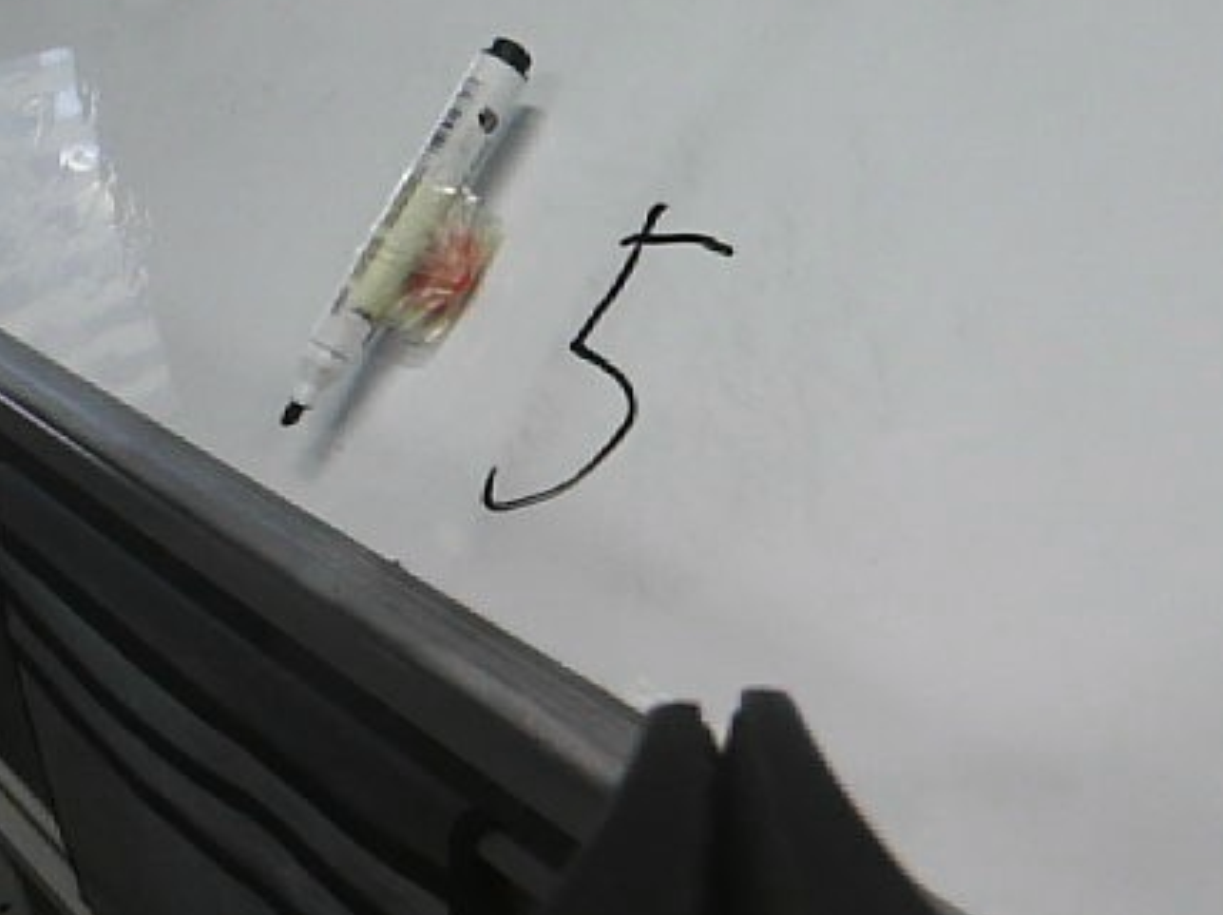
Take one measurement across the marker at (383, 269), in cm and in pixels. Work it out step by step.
Physical size ≈ 13.6 cm
Opposite edges: (291, 423), (517, 46)
Size in the image = √((517 − 291)² + (423 − 46)²) = 440 px
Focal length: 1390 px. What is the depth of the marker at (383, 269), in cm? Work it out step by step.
Distance = focal length × physical size / size in the image = 1390 × 13.6 / 440 = 43.0 cm
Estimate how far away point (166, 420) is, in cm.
47.7
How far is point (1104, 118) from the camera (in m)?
0.324
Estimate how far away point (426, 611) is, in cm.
37.6
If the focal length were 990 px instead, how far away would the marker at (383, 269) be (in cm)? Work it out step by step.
Distance = focal length × physical size / size in the image = 990 × 13.6 / 440 = 30.6 cm
